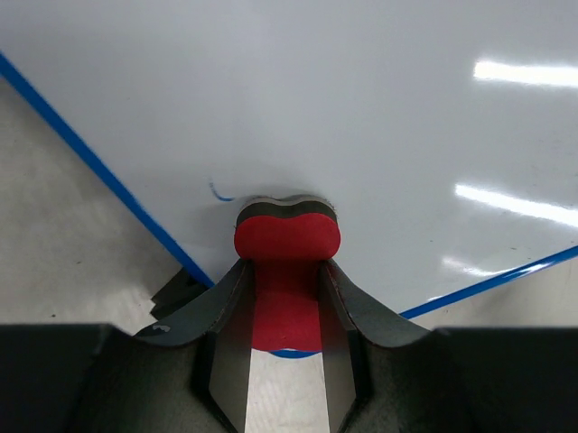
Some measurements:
Which is farther out, point [321, 142] or point [386, 294]? Answer: point [386, 294]
In terms of distance to the camera, which is greater: the eraser at [287, 242] or point [341, 313]? Answer: the eraser at [287, 242]
So which is further, point [215, 357] or point [379, 174]? Answer: point [379, 174]
Is point [495, 280] more distant from the camera than 0.087 m? Answer: yes
How far is point [481, 66] from where the picture was taken? Use m. Answer: about 0.112 m
Roughly how far is the eraser at [287, 242] from point [386, 294] in the actual scene? Use m. Answer: about 0.062 m
